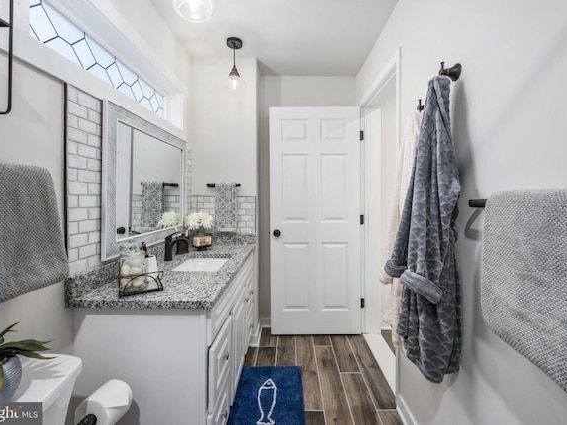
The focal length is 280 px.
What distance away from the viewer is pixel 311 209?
269 centimetres

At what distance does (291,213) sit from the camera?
2.71 meters

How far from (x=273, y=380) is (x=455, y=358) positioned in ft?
4.33

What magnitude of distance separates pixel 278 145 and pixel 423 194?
5.82 feet

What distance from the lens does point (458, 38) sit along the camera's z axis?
114cm

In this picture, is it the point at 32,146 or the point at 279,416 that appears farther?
the point at 279,416

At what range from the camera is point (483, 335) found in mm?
1000

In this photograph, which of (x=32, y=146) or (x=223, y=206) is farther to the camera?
(x=223, y=206)

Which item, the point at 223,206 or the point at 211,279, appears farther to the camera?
the point at 223,206

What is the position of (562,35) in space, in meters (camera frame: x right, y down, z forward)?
(0.71, -0.45, 0.70)

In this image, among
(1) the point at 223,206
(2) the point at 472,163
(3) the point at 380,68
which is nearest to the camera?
(2) the point at 472,163

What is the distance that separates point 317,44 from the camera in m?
2.38

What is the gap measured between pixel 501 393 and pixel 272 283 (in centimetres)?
199

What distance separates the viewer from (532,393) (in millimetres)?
790

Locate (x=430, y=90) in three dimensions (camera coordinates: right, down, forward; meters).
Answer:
(0.60, -0.50, 1.13)

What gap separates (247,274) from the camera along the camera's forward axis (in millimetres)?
2291

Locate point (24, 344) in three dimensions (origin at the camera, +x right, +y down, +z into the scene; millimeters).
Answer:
(-695, 357, 785)

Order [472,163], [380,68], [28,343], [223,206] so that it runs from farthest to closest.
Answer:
[223,206] > [380,68] > [472,163] > [28,343]

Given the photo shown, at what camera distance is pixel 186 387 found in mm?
1231

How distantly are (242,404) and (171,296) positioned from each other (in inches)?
39.2

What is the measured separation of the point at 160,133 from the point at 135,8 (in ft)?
2.43

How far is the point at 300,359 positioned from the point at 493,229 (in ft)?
6.34

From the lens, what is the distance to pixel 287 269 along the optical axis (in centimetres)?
271
